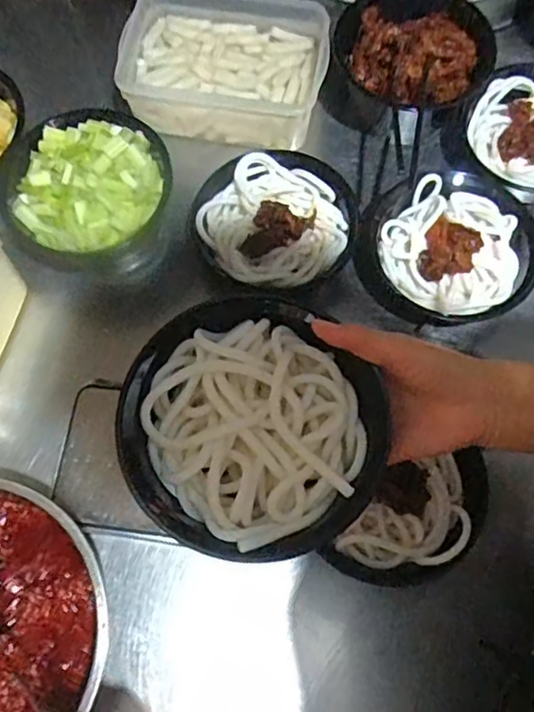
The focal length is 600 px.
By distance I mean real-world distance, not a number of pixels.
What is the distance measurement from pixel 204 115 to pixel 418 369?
1.414ft

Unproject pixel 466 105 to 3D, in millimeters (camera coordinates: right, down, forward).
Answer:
(217, -273, 654)

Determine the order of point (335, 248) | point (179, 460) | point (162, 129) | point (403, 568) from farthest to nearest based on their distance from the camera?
point (162, 129) → point (335, 248) → point (403, 568) → point (179, 460)

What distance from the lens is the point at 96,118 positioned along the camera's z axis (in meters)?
0.620

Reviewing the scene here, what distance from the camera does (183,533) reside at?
0.361 metres

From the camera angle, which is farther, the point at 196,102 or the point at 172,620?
the point at 196,102

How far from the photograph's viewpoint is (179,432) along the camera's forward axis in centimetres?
39.7

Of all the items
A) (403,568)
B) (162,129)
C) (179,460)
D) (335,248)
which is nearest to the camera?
(179,460)

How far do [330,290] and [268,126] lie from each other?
0.198m

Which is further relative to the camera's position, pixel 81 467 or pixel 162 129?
pixel 162 129

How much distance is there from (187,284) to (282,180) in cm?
15.2

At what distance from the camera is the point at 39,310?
64.2 centimetres

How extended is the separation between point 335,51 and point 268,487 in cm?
49.8

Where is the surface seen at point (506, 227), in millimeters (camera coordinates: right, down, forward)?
(251, -135, 630)

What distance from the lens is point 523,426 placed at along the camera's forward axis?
39.5 centimetres

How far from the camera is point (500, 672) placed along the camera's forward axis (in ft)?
1.727

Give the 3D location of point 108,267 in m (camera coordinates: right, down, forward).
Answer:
(-0.175, -0.098, 0.663)

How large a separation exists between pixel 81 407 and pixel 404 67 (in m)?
0.493

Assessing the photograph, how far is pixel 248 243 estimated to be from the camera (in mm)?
617

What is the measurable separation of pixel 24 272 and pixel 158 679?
0.433m

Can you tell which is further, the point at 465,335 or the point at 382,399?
the point at 465,335

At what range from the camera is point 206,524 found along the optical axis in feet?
1.205

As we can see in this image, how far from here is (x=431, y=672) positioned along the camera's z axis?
0.530 m
